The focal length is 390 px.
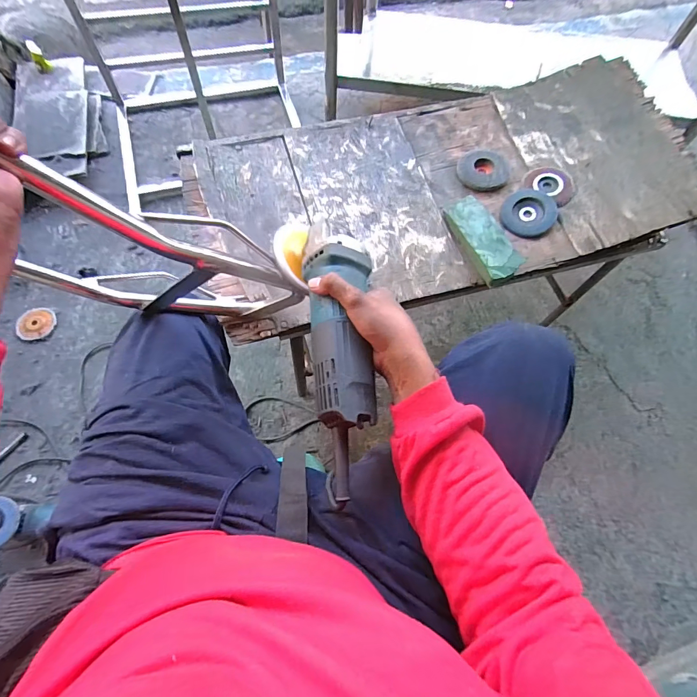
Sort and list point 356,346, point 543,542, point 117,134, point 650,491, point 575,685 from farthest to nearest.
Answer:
point 117,134
point 650,491
point 356,346
point 543,542
point 575,685

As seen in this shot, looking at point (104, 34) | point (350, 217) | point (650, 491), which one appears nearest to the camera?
point (350, 217)

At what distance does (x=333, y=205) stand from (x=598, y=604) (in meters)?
0.979

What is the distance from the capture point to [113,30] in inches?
64.29

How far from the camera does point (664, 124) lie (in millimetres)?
713

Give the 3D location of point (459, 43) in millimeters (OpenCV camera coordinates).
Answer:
(367, -1010, 1281)

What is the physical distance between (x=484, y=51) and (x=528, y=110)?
0.698 meters

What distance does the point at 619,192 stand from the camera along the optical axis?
68.9 cm

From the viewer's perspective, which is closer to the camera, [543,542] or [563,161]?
[543,542]

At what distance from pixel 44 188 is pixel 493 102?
0.845 meters

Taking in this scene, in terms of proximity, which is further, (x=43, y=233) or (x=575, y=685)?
(x=43, y=233)

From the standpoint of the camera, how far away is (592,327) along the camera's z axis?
3.567 ft

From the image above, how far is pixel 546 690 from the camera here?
0.233 m

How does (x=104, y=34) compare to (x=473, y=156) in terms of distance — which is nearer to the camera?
(x=473, y=156)

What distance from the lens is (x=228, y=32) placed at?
1.754 metres

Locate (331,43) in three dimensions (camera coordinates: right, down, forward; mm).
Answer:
(-48, -845, 1071)

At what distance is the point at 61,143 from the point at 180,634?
1389mm

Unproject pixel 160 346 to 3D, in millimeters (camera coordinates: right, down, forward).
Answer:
(-250, -3, 516)

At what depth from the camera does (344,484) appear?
0.362 meters

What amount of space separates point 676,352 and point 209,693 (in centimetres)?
129.8

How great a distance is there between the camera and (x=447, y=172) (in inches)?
29.40

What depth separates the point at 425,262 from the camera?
666mm

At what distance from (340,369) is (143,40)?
2081 mm
